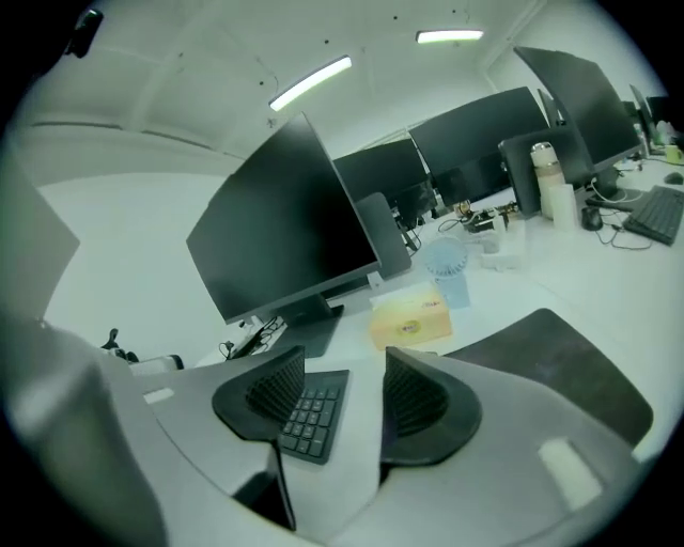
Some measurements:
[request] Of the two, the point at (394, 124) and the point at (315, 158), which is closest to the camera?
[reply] the point at (315, 158)
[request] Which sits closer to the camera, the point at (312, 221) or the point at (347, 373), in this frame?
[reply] the point at (347, 373)
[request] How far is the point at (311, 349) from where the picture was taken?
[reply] 32.9cm
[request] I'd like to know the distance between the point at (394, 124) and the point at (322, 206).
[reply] 333.4cm
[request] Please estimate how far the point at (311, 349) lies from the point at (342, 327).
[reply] 8.8cm
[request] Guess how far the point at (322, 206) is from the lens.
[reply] 26.2cm
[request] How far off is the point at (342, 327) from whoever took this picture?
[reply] 37.0cm
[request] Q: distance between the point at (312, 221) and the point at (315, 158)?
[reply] 10.9cm
